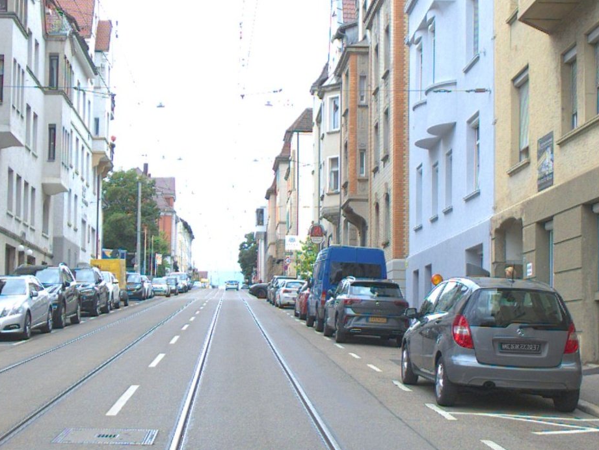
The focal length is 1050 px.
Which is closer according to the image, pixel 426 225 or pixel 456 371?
pixel 456 371

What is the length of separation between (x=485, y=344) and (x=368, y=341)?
13692 mm

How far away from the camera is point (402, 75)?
39.9m

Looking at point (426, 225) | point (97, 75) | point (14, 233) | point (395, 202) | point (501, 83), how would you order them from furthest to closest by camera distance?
point (97, 75)
point (14, 233)
point (395, 202)
point (426, 225)
point (501, 83)

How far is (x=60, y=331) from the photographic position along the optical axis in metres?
27.1

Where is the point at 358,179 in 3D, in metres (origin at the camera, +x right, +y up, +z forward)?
(2.62, 1.90, 46.84)

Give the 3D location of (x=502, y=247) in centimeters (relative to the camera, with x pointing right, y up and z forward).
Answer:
(464, -49, 2427)

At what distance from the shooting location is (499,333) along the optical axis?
12983 millimetres

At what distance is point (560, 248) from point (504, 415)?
783 cm

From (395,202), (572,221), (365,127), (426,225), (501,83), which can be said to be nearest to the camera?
(572,221)

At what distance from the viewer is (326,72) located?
237 feet

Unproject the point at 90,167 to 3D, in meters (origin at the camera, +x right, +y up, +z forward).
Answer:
(-13.26, 3.46, 66.12)

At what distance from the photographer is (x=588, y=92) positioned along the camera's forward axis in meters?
18.7

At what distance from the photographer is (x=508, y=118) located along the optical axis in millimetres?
23907

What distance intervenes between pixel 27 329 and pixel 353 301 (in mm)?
7694

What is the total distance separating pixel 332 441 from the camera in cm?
999

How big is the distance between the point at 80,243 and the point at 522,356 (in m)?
51.2

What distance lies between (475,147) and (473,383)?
15446 mm

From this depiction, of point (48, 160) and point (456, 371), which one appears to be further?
point (48, 160)

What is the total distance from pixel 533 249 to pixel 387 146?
2103 centimetres

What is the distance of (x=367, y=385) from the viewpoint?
1520cm

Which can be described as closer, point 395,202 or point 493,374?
point 493,374

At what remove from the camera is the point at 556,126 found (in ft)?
67.0
